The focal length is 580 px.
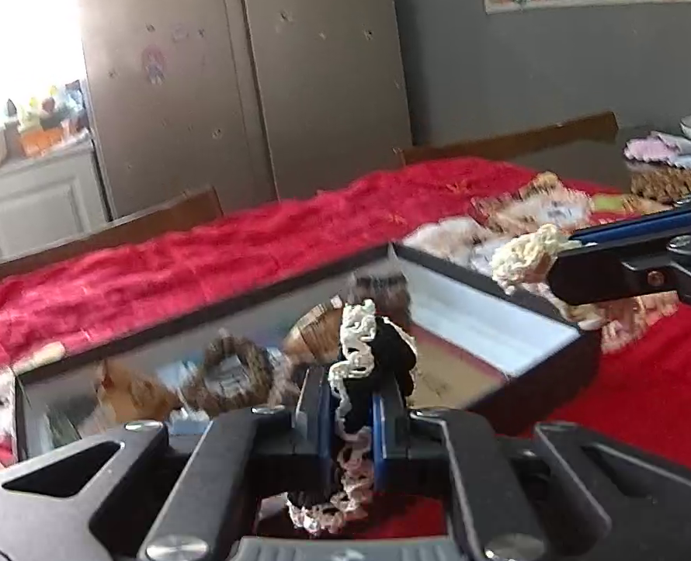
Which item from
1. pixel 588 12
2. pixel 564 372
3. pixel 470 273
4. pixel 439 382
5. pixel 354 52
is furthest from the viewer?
pixel 354 52

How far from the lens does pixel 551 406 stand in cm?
30.6

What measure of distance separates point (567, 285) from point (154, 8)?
143.4 cm

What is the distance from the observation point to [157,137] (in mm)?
1421

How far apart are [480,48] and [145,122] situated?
0.915 meters

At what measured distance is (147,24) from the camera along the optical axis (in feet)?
4.302

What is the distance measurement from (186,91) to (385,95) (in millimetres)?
600

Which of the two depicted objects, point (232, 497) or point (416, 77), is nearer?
point (232, 497)

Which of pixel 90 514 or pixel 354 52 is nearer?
pixel 90 514

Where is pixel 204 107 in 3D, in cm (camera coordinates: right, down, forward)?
(-37.4, -45.4, 145.0)

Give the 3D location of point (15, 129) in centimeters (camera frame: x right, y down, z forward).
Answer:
(-115.2, -51.1, 173.2)

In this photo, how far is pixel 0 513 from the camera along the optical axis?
0.062 metres

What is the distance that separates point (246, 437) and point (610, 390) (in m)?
0.283

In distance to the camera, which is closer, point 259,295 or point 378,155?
point 259,295

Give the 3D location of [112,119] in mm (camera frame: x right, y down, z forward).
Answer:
(-597, -405, 1350)

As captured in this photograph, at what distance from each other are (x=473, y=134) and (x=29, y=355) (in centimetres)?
141.1

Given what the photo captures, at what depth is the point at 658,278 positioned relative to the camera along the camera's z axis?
154 millimetres

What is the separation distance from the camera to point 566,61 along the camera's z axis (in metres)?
1.215

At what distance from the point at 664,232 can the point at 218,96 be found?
4.742ft

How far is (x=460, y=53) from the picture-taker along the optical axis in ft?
5.006

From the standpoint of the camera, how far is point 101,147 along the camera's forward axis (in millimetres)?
1363

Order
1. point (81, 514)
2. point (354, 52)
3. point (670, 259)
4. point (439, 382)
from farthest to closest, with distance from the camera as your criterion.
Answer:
point (354, 52), point (439, 382), point (670, 259), point (81, 514)

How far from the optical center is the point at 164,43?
134.7cm
